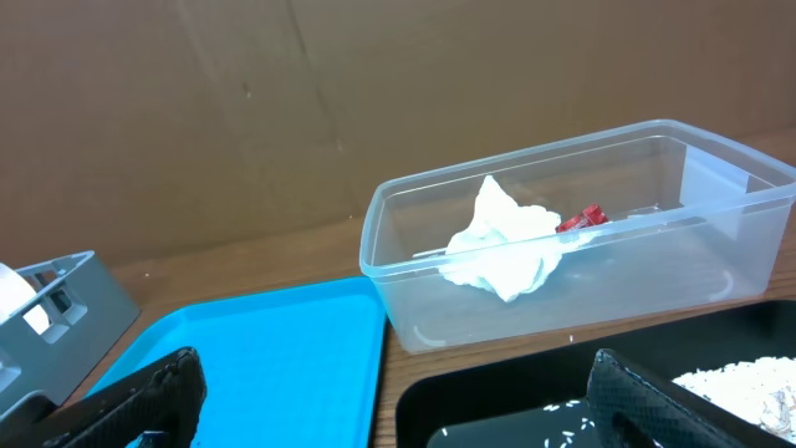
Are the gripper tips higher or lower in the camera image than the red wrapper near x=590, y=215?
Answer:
In the camera image, the gripper tips appear lower than the red wrapper near x=590, y=215.
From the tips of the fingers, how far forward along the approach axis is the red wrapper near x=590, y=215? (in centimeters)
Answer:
About 28.4 centimeters along the axis.
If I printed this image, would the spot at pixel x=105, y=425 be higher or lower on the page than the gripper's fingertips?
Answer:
The spot at pixel x=105, y=425 is lower in the image.
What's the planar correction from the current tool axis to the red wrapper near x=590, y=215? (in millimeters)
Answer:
The gripper should go 186 millimeters to the right and 84 millimeters down.
